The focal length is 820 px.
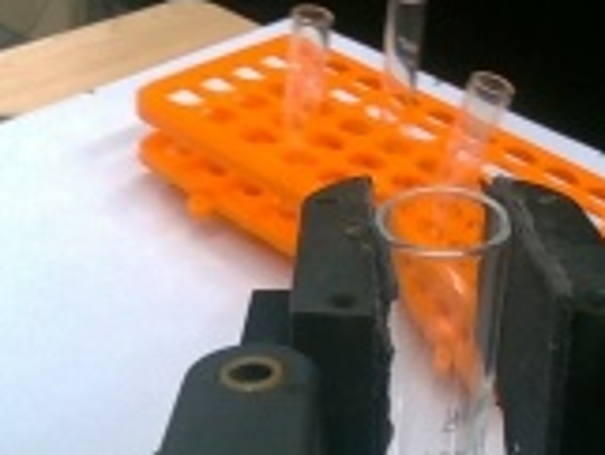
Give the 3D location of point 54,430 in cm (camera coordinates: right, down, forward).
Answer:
(-8.4, 6.9, 28.1)

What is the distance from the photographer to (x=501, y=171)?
37.9 cm

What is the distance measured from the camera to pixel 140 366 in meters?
0.311

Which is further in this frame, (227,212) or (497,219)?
(227,212)

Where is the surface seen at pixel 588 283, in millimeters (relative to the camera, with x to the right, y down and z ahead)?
(29, 6, 80)

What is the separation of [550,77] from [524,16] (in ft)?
0.303

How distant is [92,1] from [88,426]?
1.720 m

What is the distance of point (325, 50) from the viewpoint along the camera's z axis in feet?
1.043

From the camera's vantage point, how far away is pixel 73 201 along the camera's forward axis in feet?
1.272

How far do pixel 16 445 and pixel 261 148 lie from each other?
15.5 cm

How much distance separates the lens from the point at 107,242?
0.368 meters

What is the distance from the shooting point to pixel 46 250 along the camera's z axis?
357mm

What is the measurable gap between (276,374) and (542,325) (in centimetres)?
2.8

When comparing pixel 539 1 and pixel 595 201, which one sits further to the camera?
pixel 539 1

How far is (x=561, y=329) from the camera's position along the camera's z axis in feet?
0.253

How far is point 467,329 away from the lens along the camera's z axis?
9.0cm

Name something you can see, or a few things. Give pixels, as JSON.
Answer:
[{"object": "clear glass test tube", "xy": [437, 407]}]

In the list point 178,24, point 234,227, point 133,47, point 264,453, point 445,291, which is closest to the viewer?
point 264,453
